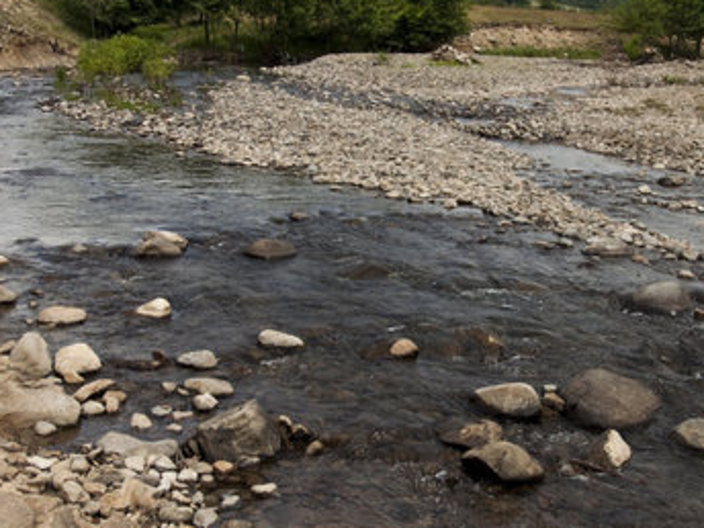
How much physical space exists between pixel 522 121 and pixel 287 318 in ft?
87.4

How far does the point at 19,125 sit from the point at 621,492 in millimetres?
27820

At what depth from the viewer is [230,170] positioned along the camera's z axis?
24.3m

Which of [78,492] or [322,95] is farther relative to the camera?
[322,95]

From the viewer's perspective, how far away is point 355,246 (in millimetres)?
16923

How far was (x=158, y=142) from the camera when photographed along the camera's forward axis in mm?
28569

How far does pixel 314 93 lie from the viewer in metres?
44.4

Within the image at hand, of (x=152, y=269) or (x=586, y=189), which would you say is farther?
(x=586, y=189)

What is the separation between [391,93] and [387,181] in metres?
25.4

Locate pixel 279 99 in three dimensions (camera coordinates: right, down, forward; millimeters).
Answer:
(-3454, -8066, 39489)

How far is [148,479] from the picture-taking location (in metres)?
8.53

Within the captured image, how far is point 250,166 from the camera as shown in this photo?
24.9m

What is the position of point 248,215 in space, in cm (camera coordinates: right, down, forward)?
(-236, -114, 1910)

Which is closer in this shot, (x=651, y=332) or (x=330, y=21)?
(x=651, y=332)

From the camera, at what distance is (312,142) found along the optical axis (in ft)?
91.8

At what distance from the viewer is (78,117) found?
3306 cm

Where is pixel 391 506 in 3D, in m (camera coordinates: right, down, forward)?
(0.43, 2.47, 8.29)

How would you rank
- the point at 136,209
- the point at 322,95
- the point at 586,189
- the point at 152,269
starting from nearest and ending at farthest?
the point at 152,269, the point at 136,209, the point at 586,189, the point at 322,95

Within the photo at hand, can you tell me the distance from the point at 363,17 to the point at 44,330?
6283 centimetres

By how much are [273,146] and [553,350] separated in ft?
56.1

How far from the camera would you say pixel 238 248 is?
16.6m

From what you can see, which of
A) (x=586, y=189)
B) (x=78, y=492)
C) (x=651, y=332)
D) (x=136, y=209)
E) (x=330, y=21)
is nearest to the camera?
(x=78, y=492)

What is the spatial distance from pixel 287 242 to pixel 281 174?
7.25 metres
